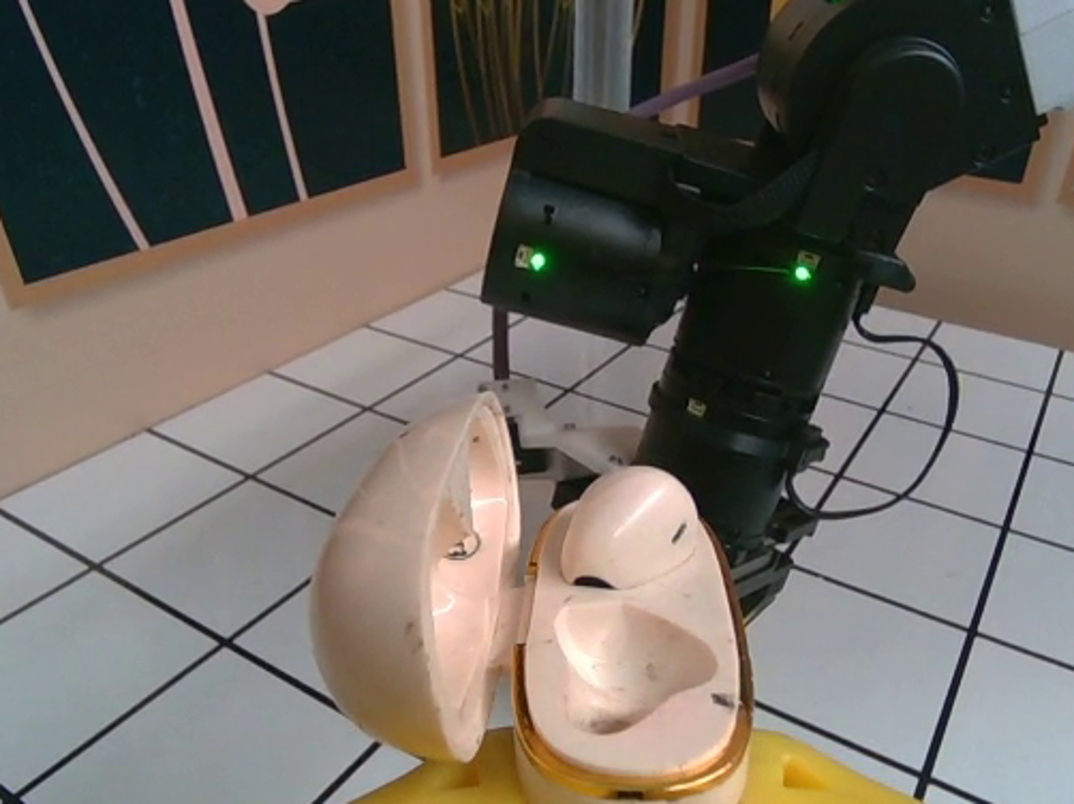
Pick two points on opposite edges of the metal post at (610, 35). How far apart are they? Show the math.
Real size ≈ 5.7 cm
Edges: (575, 34), (632, 36)
Size in pixels = √((632 - 575)² + (36 - 34)²) = 57 px
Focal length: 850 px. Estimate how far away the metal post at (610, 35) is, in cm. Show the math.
Depth = focal length · real size / size in pixels = 850 · 5.7 / 57 = 85.0 cm
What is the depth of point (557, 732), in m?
0.072
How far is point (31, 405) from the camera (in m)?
0.480
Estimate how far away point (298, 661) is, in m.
0.387
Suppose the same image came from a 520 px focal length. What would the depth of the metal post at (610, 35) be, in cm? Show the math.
Depth = focal length · real size / size in pixels = 520 · 5.7 / 57 = 52.0 cm
